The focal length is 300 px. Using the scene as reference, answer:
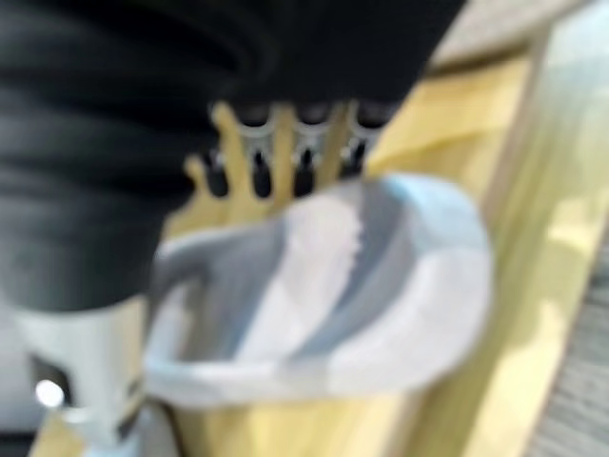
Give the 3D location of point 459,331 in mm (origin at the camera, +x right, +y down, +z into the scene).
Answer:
(58, 30, 104)

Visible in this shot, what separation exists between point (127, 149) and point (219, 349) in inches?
4.51

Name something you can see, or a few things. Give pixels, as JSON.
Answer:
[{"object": "shoe rack", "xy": [448, 125]}]

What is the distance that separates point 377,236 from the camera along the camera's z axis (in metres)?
0.132

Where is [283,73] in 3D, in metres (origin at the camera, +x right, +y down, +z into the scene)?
(-0.002, -0.040, 0.071)

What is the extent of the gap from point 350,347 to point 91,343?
80 mm

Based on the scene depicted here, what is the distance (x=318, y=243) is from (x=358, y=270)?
24 millimetres

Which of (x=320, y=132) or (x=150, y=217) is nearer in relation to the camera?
(x=150, y=217)

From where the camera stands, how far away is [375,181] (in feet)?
0.460

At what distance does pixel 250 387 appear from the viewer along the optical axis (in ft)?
0.424

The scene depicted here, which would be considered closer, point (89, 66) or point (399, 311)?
point (89, 66)

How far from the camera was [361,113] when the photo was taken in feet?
0.355

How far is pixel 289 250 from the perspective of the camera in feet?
0.496

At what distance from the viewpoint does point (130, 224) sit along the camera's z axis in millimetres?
66

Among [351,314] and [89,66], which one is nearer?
[89,66]

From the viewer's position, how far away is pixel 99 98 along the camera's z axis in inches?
1.96

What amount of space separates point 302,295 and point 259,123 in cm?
7.8

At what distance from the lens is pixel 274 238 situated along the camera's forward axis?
157mm
